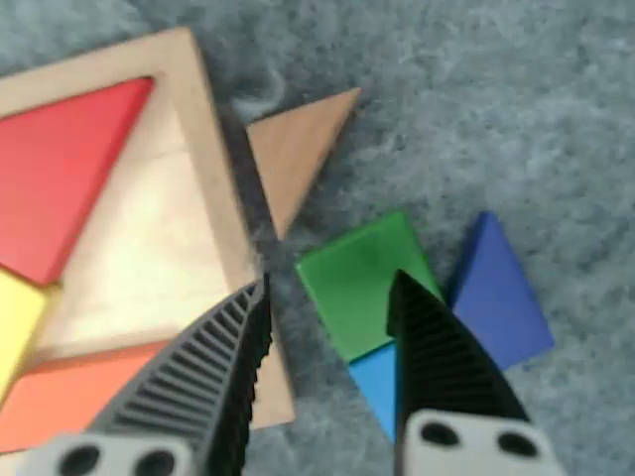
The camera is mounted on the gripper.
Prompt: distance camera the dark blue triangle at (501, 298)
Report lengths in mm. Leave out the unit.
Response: 136

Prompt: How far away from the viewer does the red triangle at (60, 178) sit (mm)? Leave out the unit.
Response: 130

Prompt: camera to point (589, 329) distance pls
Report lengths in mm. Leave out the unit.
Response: 147

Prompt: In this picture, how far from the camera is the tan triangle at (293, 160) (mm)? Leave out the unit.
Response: 129

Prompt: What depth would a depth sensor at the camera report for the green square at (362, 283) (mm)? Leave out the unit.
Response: 133

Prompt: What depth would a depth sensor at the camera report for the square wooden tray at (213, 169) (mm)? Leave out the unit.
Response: 131

